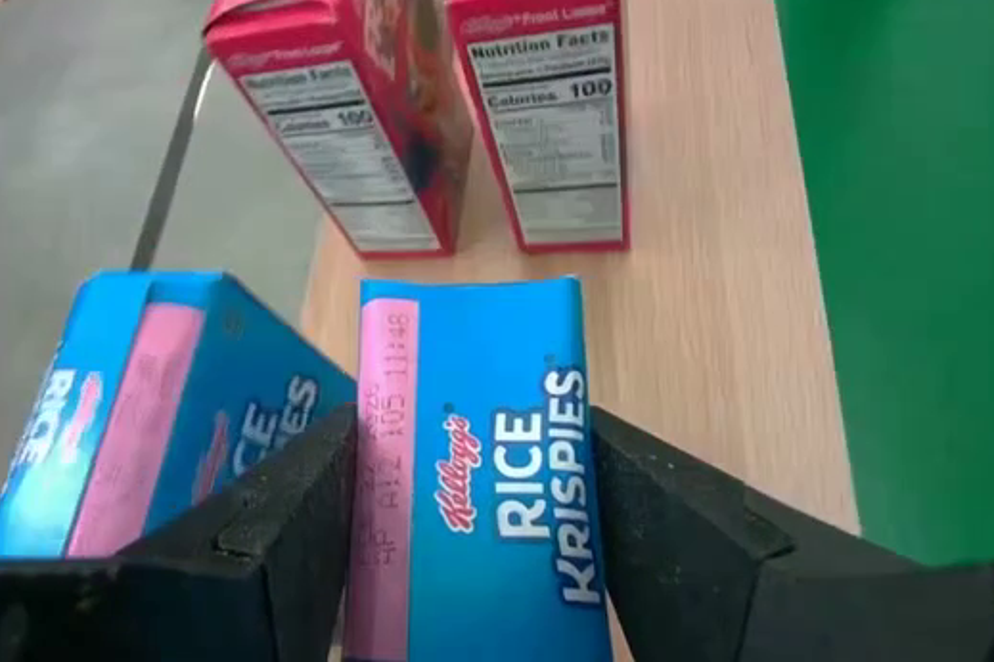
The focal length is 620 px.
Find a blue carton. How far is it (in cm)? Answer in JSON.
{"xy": [475, 536], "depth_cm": 8.4}
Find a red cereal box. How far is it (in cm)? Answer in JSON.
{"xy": [332, 43], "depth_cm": 16.4}
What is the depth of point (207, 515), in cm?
6.7
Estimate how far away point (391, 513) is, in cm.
8.7
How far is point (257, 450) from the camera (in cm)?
13.7
